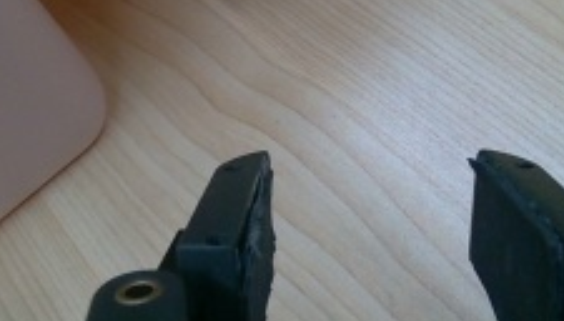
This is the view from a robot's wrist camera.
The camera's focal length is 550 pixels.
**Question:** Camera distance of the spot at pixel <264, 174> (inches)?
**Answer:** 4.0

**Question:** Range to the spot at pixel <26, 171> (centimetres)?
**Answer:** 19.3

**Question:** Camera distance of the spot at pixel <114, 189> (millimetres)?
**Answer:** 201

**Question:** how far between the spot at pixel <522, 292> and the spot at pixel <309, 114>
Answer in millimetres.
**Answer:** 129

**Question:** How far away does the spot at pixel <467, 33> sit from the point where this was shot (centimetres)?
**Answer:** 20.4

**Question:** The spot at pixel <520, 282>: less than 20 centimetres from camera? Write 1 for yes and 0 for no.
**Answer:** 1

